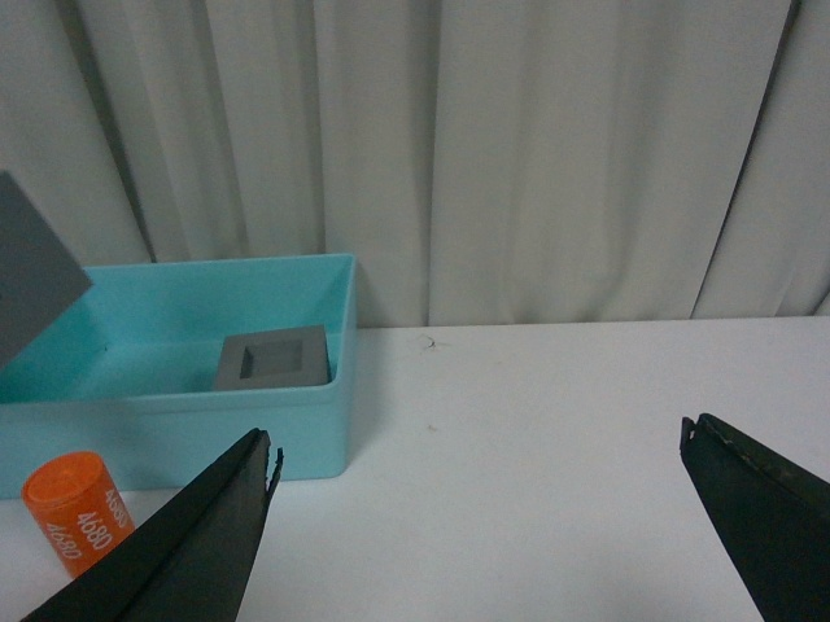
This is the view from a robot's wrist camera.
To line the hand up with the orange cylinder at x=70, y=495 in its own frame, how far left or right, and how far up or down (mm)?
Left: 221 mm; down: 184 mm

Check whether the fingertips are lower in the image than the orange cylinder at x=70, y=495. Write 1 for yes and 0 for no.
0

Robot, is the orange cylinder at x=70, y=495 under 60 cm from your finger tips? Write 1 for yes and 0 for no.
1

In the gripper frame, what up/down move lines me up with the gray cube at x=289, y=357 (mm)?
Down: 186 mm

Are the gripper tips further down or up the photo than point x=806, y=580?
Up

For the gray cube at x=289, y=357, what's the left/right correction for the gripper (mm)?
Left: 119 mm

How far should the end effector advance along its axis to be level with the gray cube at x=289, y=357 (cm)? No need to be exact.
30 cm

